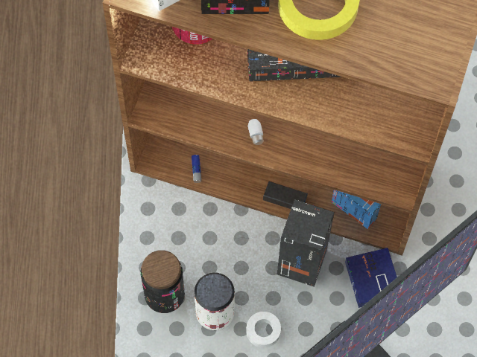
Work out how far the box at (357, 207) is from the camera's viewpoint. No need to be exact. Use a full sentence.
The distance from the camera to the box at (357, 207) is 2.4m.
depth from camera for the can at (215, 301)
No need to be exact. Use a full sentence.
Seen from the camera, the can at (215, 301) lies at a depth of 2.2m.
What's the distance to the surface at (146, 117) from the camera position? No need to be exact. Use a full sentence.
Seen from the camera, the surface at (146, 117) lies at a depth of 2.3m.
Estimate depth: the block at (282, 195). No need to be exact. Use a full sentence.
The camera depth at the block at (282, 195) is 2.4m.
